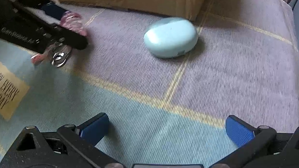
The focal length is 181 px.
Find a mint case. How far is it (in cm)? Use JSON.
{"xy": [171, 40], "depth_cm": 18.1}
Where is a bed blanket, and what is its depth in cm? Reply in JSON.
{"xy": [234, 72], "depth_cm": 18.4}
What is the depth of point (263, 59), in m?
0.20
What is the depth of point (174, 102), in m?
0.16
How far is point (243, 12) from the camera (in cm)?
25.4
